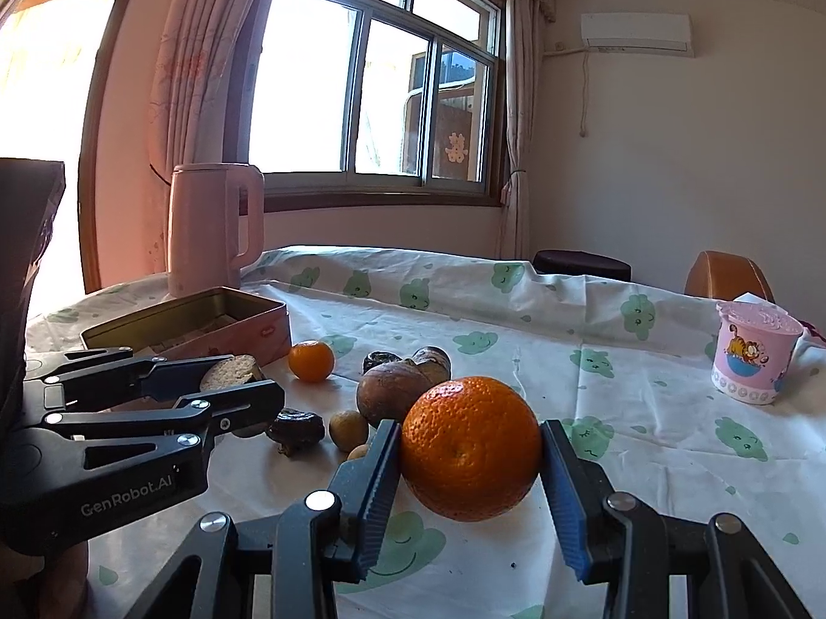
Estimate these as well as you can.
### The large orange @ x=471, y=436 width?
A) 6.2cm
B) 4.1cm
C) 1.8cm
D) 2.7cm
B) 4.1cm

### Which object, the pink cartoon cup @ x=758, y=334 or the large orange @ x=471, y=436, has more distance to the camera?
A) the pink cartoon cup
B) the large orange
A) the pink cartoon cup

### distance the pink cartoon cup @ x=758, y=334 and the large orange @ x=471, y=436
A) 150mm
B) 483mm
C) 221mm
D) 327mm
D) 327mm

